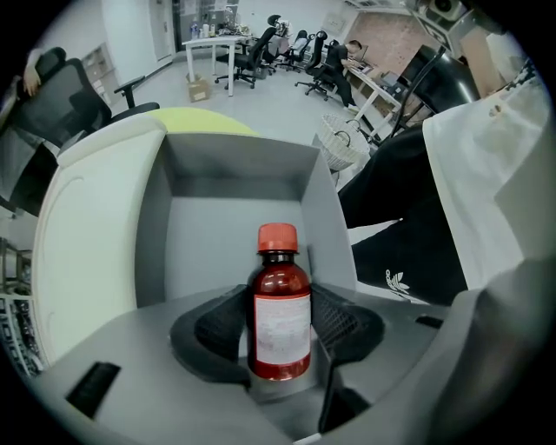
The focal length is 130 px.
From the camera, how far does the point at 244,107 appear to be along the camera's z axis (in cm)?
128.3

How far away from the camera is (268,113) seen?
1.315 metres

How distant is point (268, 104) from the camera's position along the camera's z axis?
1.390 m

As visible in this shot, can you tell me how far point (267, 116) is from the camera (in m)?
1.292

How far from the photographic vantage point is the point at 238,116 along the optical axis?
120.0 centimetres

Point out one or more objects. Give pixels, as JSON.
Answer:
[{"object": "lid", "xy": [87, 217]}, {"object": "small bottle", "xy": [281, 317]}, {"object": "box", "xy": [234, 178]}]

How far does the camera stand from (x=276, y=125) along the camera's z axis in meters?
1.254

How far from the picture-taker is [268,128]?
47.84 inches
